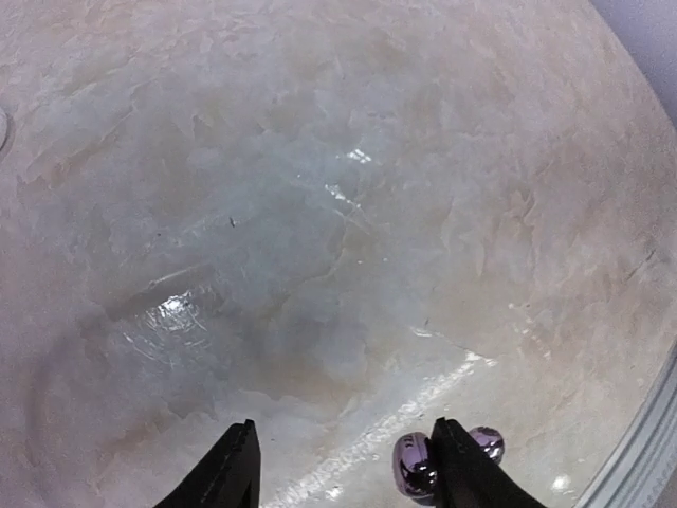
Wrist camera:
Is the spot at pixel (131,312) or is the earbuds at (415,466) the farther one from the camera?
The spot at pixel (131,312).

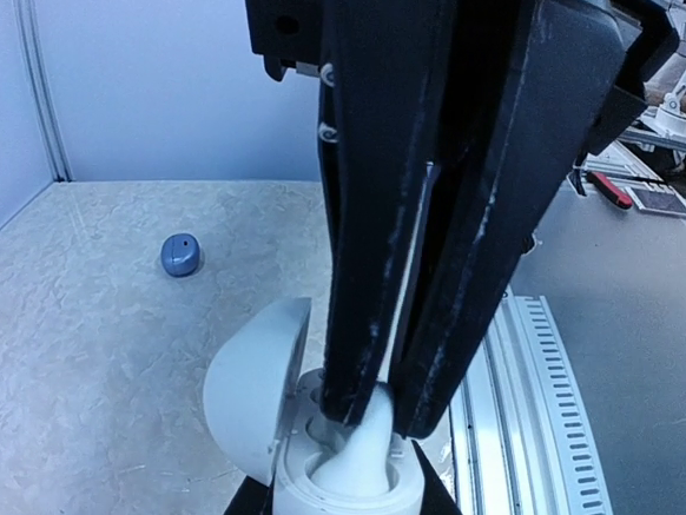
Is the aluminium rail at (533,417) or is the spot at pixel (199,361) the farther one from the camera?
The spot at pixel (199,361).

